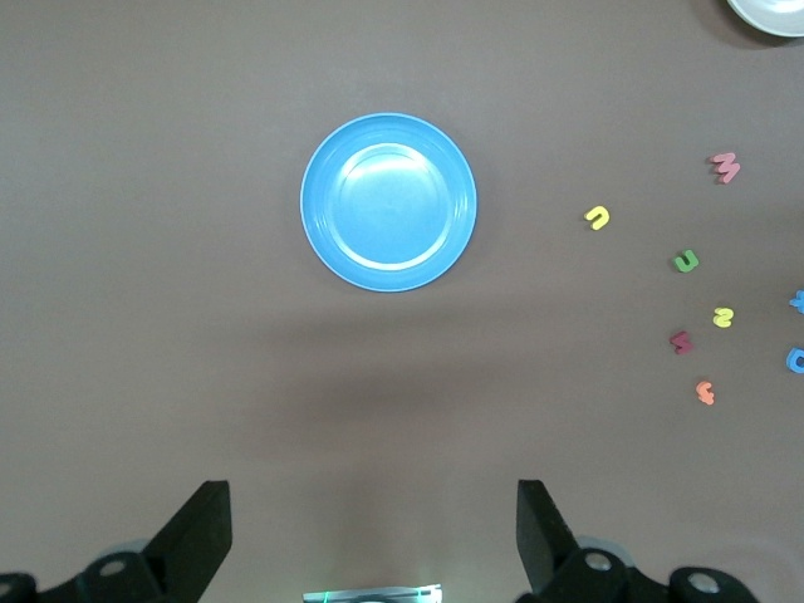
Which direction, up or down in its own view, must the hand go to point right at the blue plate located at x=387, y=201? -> Up.
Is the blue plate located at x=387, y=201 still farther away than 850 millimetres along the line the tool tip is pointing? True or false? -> False.
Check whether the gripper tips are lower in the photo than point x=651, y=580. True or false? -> False.
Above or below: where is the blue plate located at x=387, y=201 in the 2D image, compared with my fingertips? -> Above.
